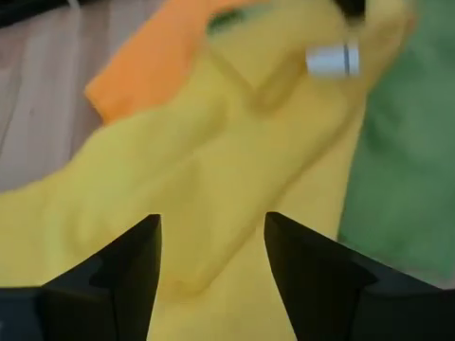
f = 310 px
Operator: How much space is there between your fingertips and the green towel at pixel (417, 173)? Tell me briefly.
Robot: About 15.0 cm.
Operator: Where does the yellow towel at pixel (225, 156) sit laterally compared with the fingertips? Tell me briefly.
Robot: About 1.6 cm right, I think.
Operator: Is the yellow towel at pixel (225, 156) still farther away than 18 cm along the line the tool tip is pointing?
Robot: Nope
